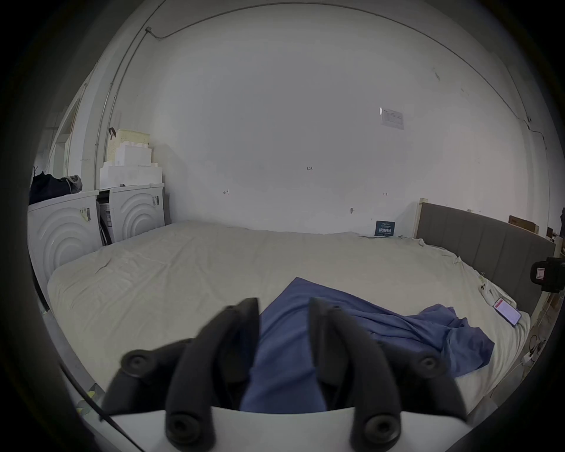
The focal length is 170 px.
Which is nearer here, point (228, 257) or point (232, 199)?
point (228, 257)

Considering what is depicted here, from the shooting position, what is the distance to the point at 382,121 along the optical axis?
98.9 cm

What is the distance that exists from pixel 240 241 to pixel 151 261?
482 mm

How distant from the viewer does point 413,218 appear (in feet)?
3.70

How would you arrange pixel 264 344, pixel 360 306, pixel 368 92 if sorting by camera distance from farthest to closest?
pixel 368 92, pixel 360 306, pixel 264 344

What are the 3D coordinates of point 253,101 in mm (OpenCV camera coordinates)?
(-232, -994, 1067)

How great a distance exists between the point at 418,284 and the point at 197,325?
74.4cm

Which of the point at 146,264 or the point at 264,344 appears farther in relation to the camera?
the point at 146,264

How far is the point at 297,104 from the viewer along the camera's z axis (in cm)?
104.4

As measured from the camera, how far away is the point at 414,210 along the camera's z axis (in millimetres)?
1113

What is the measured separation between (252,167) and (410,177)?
1276mm

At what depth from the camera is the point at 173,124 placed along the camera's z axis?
1165 millimetres

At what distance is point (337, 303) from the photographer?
426 millimetres

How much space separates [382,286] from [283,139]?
3.666 ft

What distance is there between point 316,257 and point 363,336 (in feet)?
2.29

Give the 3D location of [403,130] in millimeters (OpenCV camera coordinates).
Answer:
(978, -782, 976)

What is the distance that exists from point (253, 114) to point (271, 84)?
0.31 m

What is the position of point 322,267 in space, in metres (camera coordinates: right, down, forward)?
(0.158, 0.164, 0.651)

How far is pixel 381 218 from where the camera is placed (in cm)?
116.9

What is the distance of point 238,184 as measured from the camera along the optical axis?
1.24 meters

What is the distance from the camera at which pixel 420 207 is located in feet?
3.36

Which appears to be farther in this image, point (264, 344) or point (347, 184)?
point (347, 184)

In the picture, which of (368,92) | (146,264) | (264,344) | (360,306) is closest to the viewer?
(264,344)
